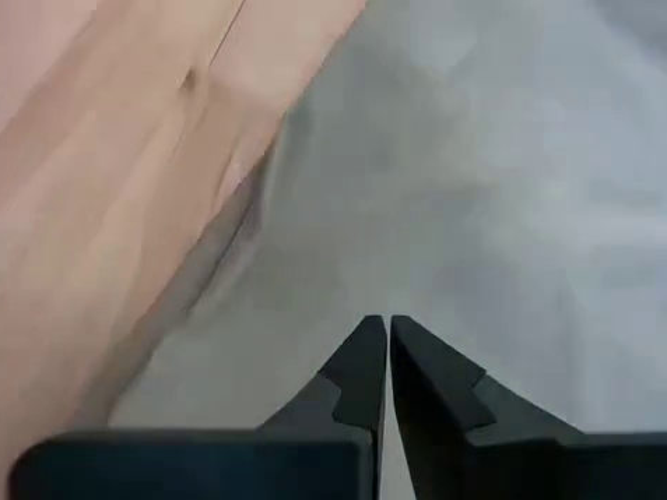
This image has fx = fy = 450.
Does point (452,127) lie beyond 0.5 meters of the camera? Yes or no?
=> No
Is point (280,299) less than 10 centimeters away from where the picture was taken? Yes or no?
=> No
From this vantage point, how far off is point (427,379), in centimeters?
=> 7.2 centimeters
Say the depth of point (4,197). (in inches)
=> 6.3 inches
